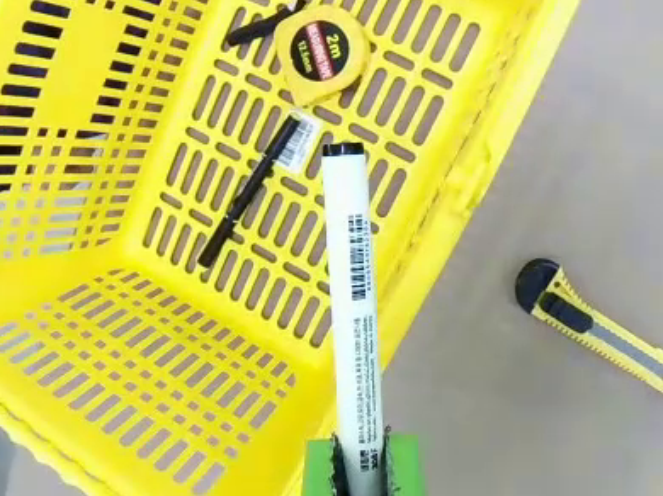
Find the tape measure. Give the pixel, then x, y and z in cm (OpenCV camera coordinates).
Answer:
[320,55], at (-0.7, -12.3, 37.9)

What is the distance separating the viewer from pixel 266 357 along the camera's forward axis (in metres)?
0.43

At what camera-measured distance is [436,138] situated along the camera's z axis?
390mm

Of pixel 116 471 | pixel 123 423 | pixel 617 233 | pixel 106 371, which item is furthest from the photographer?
pixel 617 233

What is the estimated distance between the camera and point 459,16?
374mm

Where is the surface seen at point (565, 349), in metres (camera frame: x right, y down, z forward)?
(0.160, 0.067, 0.395)

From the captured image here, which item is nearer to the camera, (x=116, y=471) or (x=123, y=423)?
(x=116, y=471)

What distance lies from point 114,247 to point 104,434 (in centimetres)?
18.3

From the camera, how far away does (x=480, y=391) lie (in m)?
0.42

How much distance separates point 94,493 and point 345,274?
22.8 centimetres

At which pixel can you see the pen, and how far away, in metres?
[250,196], 0.422 metres

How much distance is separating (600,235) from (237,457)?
267 millimetres

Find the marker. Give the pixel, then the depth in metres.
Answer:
(352,352), 0.131 metres

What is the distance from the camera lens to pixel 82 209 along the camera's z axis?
1.321 feet

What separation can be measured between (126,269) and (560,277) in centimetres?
31.3

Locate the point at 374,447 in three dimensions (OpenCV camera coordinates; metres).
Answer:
(0.010, 0.045, 0.134)

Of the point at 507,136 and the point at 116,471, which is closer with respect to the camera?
the point at 507,136

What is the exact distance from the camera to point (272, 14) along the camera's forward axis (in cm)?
40.5

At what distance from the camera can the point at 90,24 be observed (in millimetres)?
321

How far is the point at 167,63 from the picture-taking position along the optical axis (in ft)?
1.32
